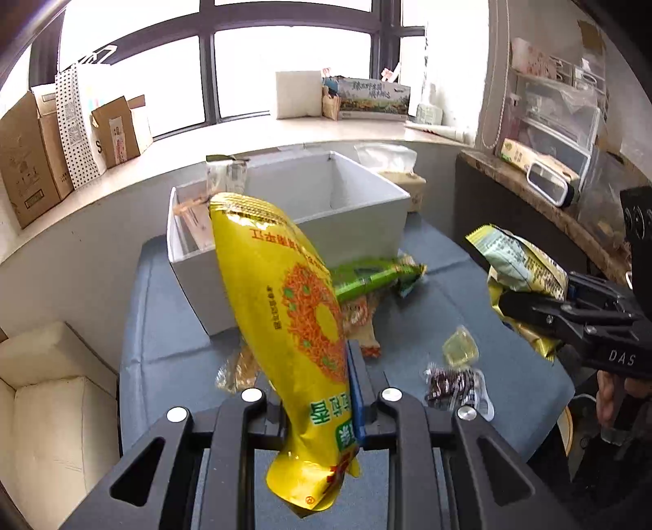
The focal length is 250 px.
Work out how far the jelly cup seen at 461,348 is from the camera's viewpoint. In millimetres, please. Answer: 243 millimetres
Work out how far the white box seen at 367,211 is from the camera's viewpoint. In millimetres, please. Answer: 272 millimetres
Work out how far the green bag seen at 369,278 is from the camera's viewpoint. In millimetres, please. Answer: 260 millimetres
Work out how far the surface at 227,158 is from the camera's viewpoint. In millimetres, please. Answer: 326 millimetres
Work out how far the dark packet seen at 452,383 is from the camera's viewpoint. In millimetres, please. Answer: 225 millimetres
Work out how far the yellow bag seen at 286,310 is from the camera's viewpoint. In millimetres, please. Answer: 73 millimetres
